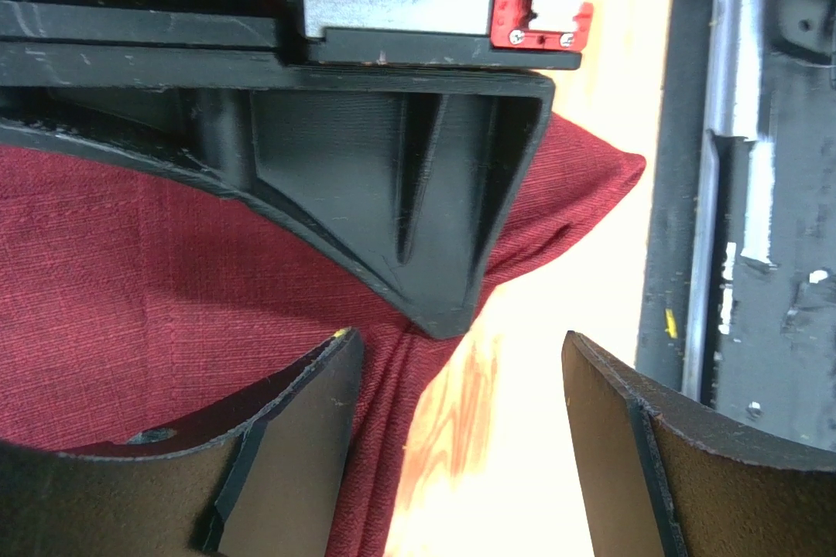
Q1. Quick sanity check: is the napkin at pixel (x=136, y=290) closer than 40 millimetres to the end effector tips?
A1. Nope

